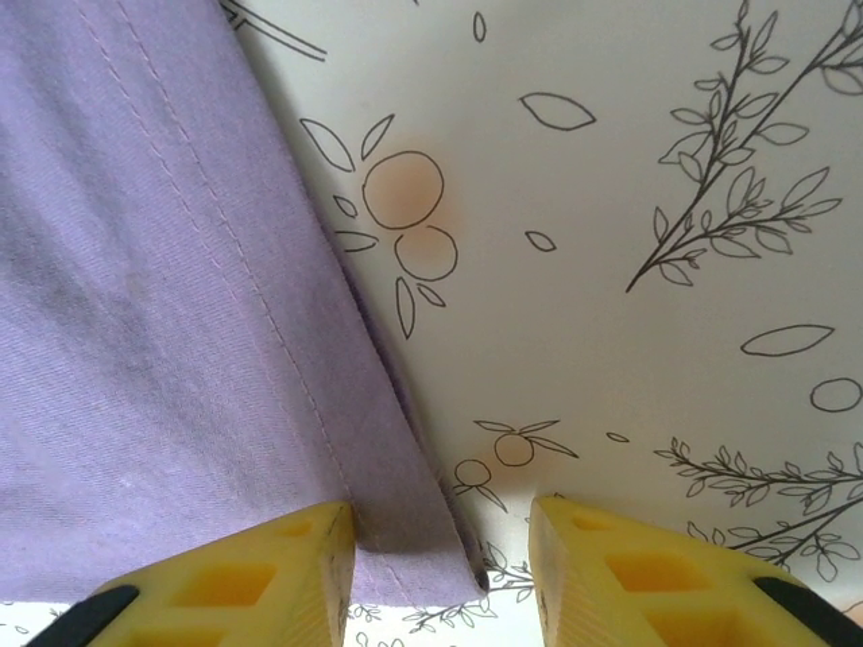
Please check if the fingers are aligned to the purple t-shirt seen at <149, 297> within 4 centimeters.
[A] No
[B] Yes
A
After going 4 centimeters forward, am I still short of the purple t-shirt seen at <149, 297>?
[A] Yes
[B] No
B
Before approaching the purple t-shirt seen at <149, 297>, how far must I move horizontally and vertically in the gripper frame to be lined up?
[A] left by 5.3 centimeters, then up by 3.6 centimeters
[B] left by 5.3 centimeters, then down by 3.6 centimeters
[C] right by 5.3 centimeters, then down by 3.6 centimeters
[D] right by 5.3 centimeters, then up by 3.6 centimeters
A
